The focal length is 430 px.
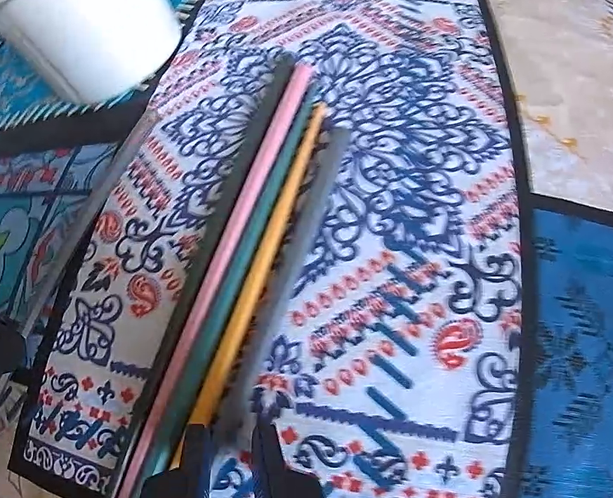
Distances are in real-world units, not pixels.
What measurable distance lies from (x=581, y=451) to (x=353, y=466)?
0.075 meters

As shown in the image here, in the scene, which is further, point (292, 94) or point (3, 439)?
point (292, 94)

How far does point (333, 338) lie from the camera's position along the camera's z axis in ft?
0.438

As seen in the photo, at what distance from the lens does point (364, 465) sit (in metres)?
0.114

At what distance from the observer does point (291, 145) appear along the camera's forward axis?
6.70 inches

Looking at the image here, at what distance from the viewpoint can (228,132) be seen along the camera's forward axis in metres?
0.183

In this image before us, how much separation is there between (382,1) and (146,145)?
0.509ft

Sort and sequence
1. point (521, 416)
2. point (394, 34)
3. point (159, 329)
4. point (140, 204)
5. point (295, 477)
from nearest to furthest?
point (295, 477)
point (521, 416)
point (159, 329)
point (140, 204)
point (394, 34)

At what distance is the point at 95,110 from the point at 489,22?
222 mm

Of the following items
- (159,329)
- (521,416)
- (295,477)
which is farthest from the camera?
(159,329)

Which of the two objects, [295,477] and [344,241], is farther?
[344,241]

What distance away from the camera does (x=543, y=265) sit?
0.135 meters

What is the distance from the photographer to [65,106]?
0.731 ft

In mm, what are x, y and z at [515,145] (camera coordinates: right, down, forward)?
(86, -45, 160)

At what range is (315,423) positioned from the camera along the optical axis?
4.78 inches

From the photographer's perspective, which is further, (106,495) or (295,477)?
(106,495)

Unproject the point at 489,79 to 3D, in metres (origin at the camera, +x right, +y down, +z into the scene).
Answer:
(0.087, -0.081, 0.179)

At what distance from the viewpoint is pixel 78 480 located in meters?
0.120

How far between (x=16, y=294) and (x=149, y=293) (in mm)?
73

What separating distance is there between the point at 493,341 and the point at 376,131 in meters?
0.092

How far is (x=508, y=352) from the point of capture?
0.123 meters

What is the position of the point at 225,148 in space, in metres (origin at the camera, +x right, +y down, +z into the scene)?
(-0.033, -0.043, 0.178)

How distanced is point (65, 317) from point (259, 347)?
0.271 feet
